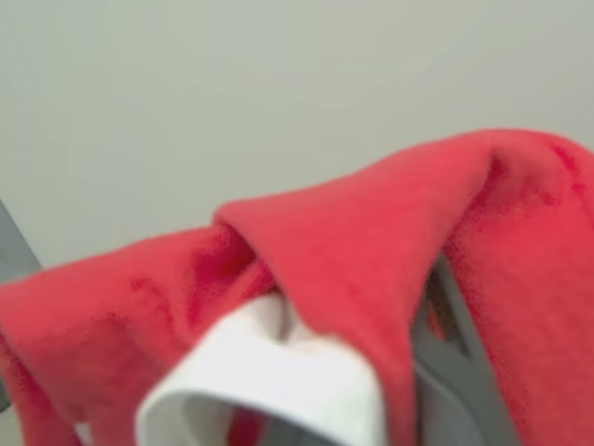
Input: What depth would a depth sensor at the camera report for the spot at (152, 84)?
Output: 74.6 centimeters
Input: Distance of the spot at (340, 11) from the lens?
Output: 63.6 centimeters
Input: More than 55 centimeters between the camera and the spot at (139, 221)? Yes or no?
Output: yes
Input: What distance separates the spot at (117, 46) from the camera?
Output: 73.0 centimeters
